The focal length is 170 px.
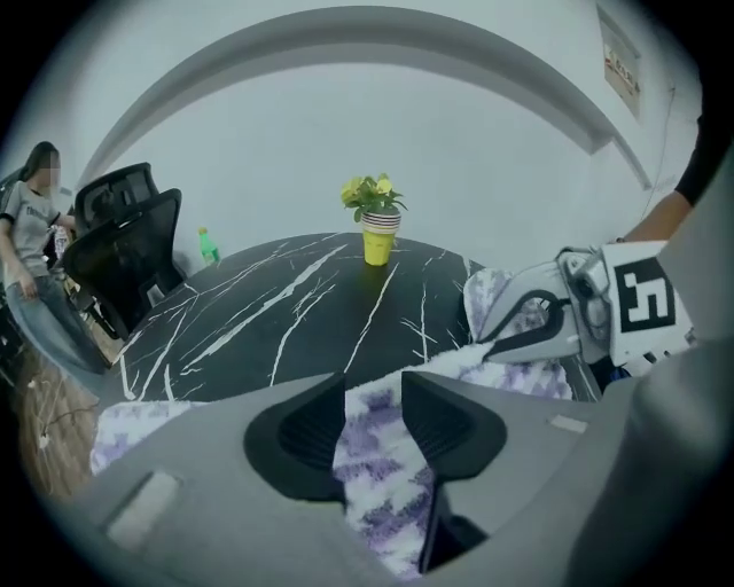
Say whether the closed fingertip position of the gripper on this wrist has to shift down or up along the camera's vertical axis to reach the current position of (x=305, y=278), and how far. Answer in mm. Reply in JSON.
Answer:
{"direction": "up", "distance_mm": 71}

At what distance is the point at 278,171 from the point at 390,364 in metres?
0.835

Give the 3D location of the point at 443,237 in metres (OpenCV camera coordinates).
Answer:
(0.316, -0.216, 0.700)

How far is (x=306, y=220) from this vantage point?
2.359ft

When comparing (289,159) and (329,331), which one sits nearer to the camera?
(329,331)

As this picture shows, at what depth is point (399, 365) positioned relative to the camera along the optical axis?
0.184 m

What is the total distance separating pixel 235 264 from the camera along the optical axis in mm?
318

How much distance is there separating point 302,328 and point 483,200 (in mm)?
790

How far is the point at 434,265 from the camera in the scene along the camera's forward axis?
378mm

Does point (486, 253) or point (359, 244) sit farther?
point (486, 253)

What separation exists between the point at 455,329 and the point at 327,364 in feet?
0.586

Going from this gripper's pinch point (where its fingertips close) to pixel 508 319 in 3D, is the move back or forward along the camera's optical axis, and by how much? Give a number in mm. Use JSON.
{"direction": "forward", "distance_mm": 36}

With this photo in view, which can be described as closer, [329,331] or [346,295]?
[329,331]

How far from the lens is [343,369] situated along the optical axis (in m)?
0.175

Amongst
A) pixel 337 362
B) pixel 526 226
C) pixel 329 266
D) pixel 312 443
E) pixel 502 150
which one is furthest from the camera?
pixel 526 226

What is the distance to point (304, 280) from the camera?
0.965ft

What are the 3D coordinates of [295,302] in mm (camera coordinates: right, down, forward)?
(-113, 22, 250)

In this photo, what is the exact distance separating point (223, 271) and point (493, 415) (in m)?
0.434

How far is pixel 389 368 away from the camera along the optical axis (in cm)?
18.0

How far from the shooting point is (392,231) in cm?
30.3

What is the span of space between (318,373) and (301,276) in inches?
7.32

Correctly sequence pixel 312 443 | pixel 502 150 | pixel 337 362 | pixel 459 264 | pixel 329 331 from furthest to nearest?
pixel 502 150 > pixel 459 264 > pixel 329 331 > pixel 337 362 > pixel 312 443

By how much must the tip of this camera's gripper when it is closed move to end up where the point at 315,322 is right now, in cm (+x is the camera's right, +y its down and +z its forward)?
(-8.0, -0.7, 11.3)

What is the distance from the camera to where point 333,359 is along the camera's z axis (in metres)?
0.184

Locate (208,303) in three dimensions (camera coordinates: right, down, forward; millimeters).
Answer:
(-267, 26, 225)

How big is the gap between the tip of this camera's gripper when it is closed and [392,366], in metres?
0.082

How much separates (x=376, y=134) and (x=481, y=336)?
2.422 feet
